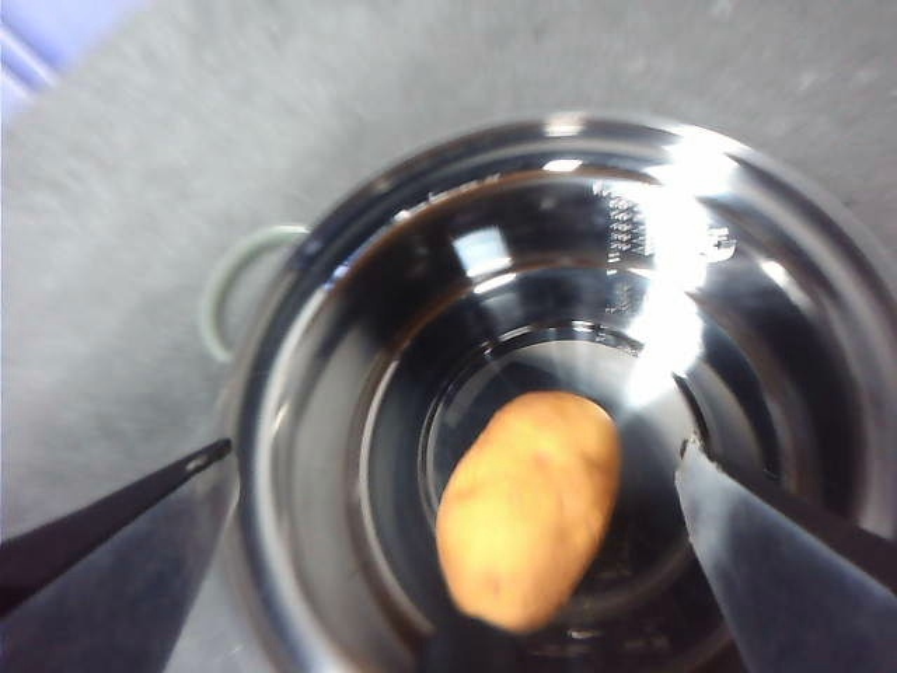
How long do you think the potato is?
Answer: roughly 90 mm
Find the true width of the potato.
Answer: roughly 63 mm
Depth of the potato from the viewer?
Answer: roughly 222 mm
